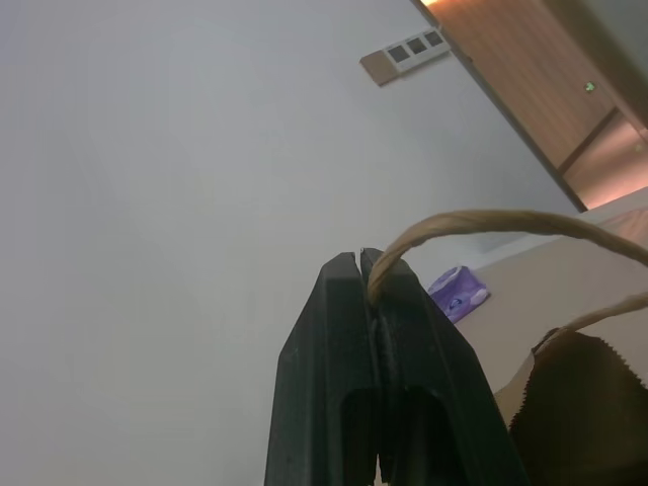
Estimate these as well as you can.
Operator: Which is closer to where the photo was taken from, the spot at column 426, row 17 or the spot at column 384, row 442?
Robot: the spot at column 384, row 442
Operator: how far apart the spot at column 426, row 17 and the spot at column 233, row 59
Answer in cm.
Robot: about 65.8 cm
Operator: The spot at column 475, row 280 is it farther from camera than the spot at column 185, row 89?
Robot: no
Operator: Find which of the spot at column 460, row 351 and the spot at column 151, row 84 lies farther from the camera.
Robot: the spot at column 151, row 84
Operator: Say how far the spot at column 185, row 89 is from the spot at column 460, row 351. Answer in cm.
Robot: about 91.0 cm
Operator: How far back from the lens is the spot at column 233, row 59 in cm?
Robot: about 89.6 cm
